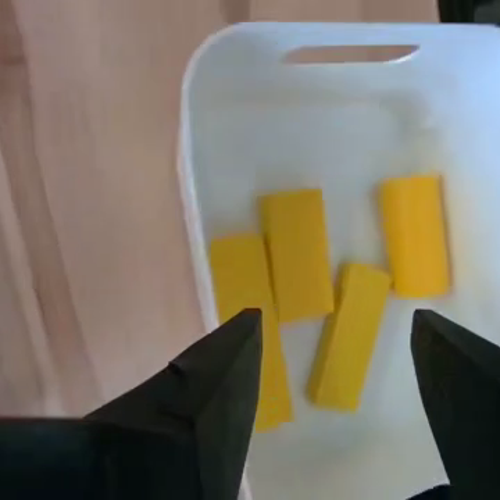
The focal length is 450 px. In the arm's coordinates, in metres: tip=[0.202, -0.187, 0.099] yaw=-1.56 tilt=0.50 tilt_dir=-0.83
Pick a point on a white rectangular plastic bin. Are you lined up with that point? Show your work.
White rectangular plastic bin: pixel (335, 125)
Spot straight below the gripper: (241, 291)
Error right in the picture ≈ 0.051 m
Error up in the picture ≈ 0.081 m
Picture right, in the arm's axes = (cos(yaw), sin(yaw)) = (cos(-1.56), sin(-1.56)) = (0.011, -1.000)
Picture up, in the arm's axes = (-sin(yaw), cos(yaw)) = (1.000, 0.011)
Move = error right × picture right + error up × picture up = 0.051 × (0.011, -1.000) + 0.081 × (1.000, 0.011) = (0.082, -0.050) m
New position = tip + move = (0.202, -0.187) + (0.082, -0.050) = (0.284, -0.237) m
Distance to move = √(0.082² + (-0.050)²) = 0.096 m
Lined up (within 0.02 m)? 0.096 ≥ 0.02, so no
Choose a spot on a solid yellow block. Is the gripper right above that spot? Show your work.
Solid yellow block: pixel (413, 213)
Spot straight below the gripper: (241, 291)
Error right in the picture ≈ 0.087 m
Error up in the picture ≈ 0.037 m
Picture right, in the arm's axes = (cos(yaw), sin(yaw)) = (cos(-1.56), sin(-1.56)) = (0.011, -1.000)
Picture up, in the arm's axes = (-sin(yaw), cos(yaw)) = (1.000, 0.011)
Move = error right × picture right + error up × picture up = 0.087 × (0.011, -1.000) + 0.037 × (1.000, 0.011) = (0.038, -0.087) m
New position = tip + move = (0.202, -0.187) + (0.038, -0.087) = (0.240, -0.274) m
Distance to move = √(0.038² + (-0.087)²) = 0.095 m
Lined up (within 0.02 m)? 0.095 ≥ 0.02, so no
